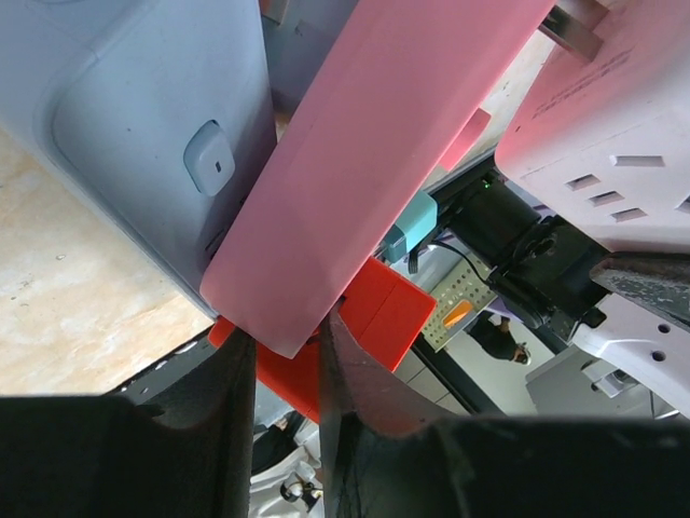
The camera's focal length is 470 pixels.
Q: how far sideways is the white cube plug adapter at <621, 140> from the tool tip
Answer in cm. Write numbers in words.
A: Right six centimetres.
Q: What depth would a depth sensor at the camera report for the pink power strip at <384, 151> (cm)? Write numbers in words.
A: Nine centimetres.
Q: How far left or right of the fingertips is the red cube socket at <375, 322> (cm)? Write numbers in words.
A: Right three centimetres.
Q: What side-to-side motion aligns the claw with the pink power strip at <384, 151> (cm)? Write numbers in words.
A: Right two centimetres.
Q: How far away does the grey power strip at <136, 130> sit from the point where this was shot (cm)? Write numbers in words.
A: Eight centimetres.
